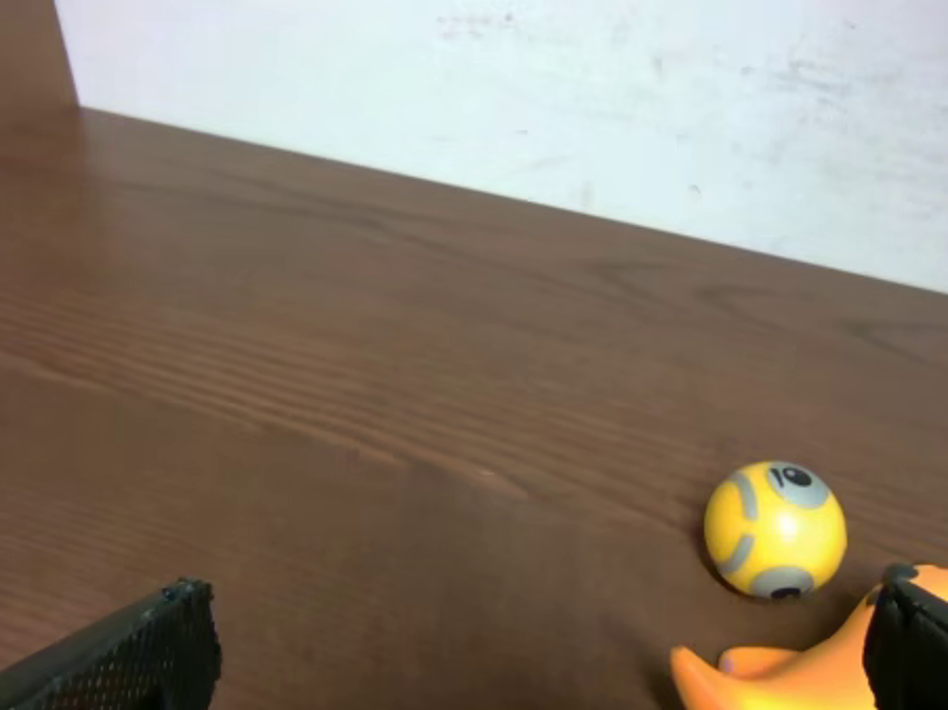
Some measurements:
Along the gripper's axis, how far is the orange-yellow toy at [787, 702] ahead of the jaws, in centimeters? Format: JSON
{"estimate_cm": 6.9}

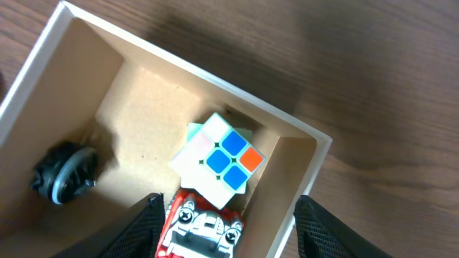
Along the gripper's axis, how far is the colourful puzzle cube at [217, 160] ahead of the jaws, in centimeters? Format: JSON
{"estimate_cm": 8.5}

